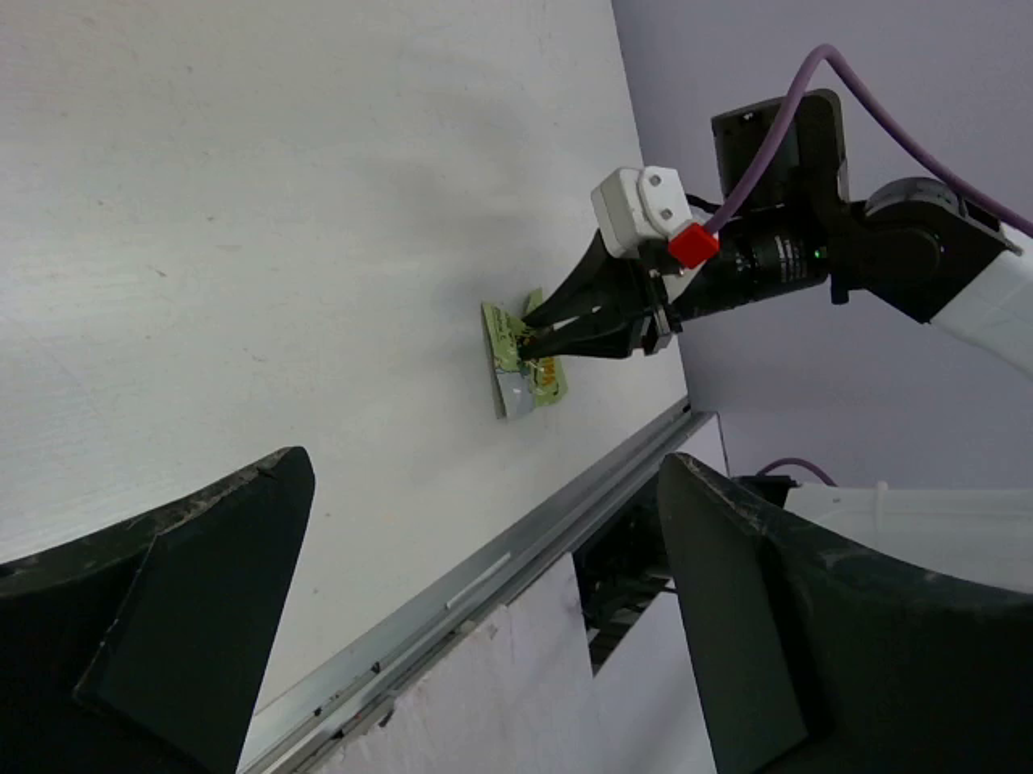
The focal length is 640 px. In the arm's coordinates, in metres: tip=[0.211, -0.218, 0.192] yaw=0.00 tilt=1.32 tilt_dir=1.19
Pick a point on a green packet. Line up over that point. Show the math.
Green packet: at (528, 386)
Spot straight below the gripper: (119, 493)
Gap right in the image ≈ 0.276 m
Gap up in the image ≈ 0.100 m
Image right, in the arm's axes = (cos(yaw), sin(yaw)) = (cos(0.00), sin(0.00)) = (1.000, 0.000)
Image up, in the arm's axes = (-sin(yaw), cos(yaw)) = (0.000, 1.000)
Move = gap right × image right + gap up × image up = 0.276 × (1.000, 0.000) + 0.100 × (0.000, 1.000) = (0.276, 0.100) m
New position = tip + move = (0.211, -0.218) + (0.276, 0.100) = (0.487, -0.118) m
Length of the move = √(0.276² + 0.100²) = 0.294 m
Lined up to begin with (within 0.02 m)? 0.294 ≥ 0.02, so no
